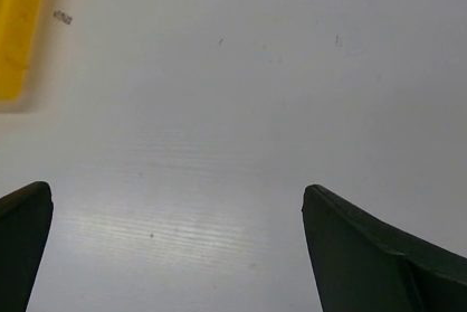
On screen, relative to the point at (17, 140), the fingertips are lower.
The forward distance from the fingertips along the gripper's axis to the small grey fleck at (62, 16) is 37.2 cm.
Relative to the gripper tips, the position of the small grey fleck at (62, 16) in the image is higher.
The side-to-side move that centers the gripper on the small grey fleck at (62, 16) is 15.5 cm to the left.
